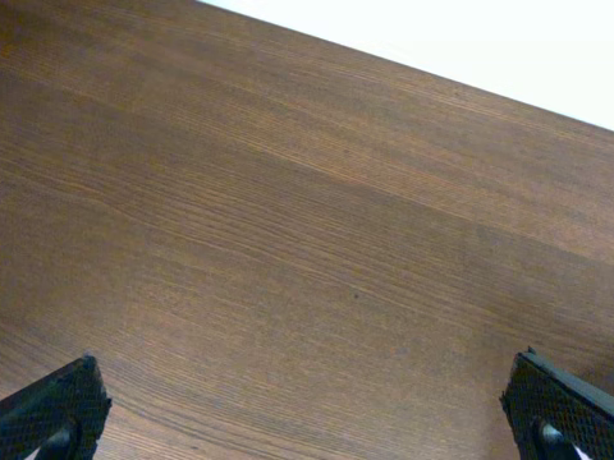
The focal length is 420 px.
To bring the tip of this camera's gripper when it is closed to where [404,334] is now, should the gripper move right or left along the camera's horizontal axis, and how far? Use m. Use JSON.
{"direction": "right", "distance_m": 0.092}

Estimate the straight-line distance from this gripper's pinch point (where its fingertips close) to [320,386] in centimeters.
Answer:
29.8

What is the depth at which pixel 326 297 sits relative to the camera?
392 millimetres

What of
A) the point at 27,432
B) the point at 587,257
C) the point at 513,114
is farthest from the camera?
the point at 513,114

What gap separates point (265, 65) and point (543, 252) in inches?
13.65

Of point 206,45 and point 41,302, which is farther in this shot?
point 206,45

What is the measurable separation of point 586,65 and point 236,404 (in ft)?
1.48

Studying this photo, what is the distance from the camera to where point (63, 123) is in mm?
419

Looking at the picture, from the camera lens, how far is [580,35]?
0.36 m

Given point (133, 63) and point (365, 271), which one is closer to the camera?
point (365, 271)

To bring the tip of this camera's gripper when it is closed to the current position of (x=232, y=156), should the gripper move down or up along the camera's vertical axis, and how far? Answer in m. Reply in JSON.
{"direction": "up", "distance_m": 0.108}

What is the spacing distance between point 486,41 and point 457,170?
126 millimetres

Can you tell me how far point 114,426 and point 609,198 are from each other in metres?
0.53

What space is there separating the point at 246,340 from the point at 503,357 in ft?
0.79

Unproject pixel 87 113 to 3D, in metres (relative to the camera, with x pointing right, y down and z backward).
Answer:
(-0.224, -0.120, -0.423)

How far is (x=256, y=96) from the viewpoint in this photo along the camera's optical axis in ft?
1.43

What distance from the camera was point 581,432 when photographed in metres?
0.07

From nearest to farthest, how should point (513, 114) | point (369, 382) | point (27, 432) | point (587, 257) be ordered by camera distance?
point (27, 432), point (369, 382), point (587, 257), point (513, 114)

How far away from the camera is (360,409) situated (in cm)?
37.0

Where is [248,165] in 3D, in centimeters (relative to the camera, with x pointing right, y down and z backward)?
(-5.8, -6.5, -41.9)

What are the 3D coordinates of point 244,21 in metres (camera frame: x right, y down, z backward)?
(-0.069, -0.231, -0.458)

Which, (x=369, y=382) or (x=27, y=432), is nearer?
(x=27, y=432)

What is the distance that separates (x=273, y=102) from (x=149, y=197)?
0.522ft

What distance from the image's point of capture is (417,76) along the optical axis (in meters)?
0.45

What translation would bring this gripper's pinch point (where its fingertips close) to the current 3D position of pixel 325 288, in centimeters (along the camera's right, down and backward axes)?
(1.8, 2.1, -29.9)

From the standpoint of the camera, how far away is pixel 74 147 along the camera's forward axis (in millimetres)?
413

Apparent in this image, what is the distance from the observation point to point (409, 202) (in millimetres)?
419
